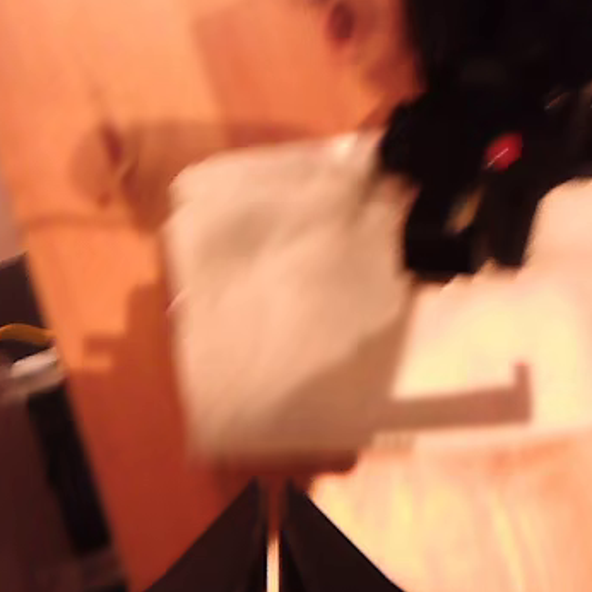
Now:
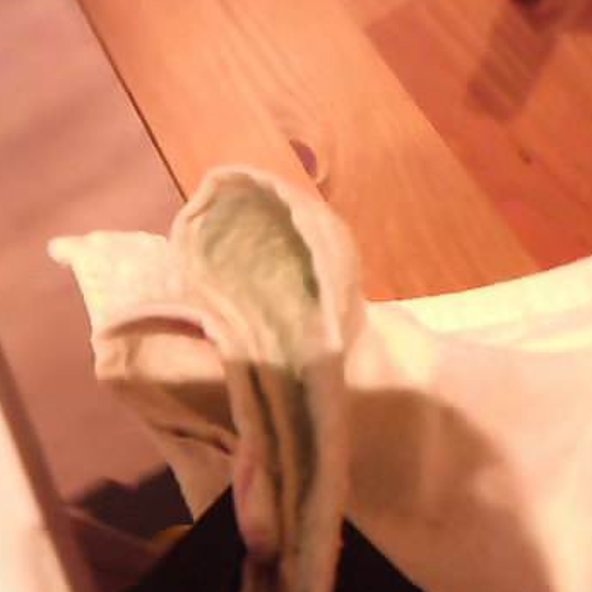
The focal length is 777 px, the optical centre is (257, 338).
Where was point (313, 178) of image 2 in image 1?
[120, 165]
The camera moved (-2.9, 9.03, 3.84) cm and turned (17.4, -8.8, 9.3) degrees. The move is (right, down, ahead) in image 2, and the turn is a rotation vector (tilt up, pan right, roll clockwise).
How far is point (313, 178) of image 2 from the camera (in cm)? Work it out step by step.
Match in image 1: (120, 165)
Lens distortion: small
Without the rotation = (120, 165) rotated by (-17.4, 8.8, -9.3) degrees = (236, 418)
Disparity in y = 418 - 178 = 240 px
Pixels from centre = 418 - 338 = 80 px
Depth = (focal length × move down - pixels from centre × move ahead) / disparity = (777 × 9.03 - 80 × 3.84) / 240 = (7016.31 - 307.2) / 240 = 6709.11 / 240 = 28.0 cm
